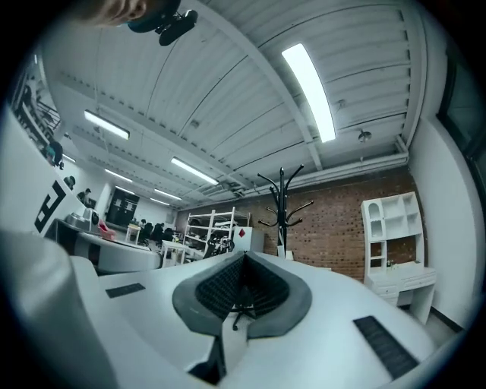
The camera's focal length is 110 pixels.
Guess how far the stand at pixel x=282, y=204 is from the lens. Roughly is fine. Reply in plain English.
The distance from the camera to the stand at pixel x=282, y=204 is 66 cm.
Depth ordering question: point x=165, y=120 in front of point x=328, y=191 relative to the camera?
Yes
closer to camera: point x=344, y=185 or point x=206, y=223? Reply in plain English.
Depth-wise, of point x=344, y=185 and point x=206, y=223, the nearer is point x=344, y=185.
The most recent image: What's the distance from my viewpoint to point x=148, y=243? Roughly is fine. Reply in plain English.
Point x=148, y=243 sits 490 cm from the camera.
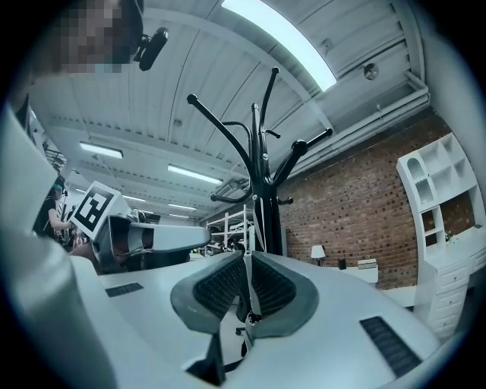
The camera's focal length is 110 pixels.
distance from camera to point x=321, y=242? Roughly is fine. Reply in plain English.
Judging by eye, point x=321, y=242 is 159 cm from the camera.
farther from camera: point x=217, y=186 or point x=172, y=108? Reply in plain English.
Between point x=217, y=186 and point x=172, y=108, the one lying at greater depth is point x=217, y=186.
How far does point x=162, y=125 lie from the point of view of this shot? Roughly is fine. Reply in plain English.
Point x=162, y=125 has a depth from the camera of 152 cm.
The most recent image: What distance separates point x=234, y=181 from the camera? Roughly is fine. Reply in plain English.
Point x=234, y=181 is at a depth of 325 cm.
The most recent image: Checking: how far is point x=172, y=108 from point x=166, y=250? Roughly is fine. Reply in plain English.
Straight-line distance, point x=172, y=108 to point x=166, y=250: 199 cm.
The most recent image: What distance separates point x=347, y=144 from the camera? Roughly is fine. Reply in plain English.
Point x=347, y=144 has a depth from the camera of 137 cm.
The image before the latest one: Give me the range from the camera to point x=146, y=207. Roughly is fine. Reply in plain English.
From where the picture was taken, point x=146, y=207 is about 481 cm away.
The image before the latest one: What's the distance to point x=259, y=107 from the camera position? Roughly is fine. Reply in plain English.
Judging by eye, point x=259, y=107 is 137 cm from the camera.
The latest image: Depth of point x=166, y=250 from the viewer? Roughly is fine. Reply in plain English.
The distance from the camera to point x=166, y=250 comes out to 12 cm.
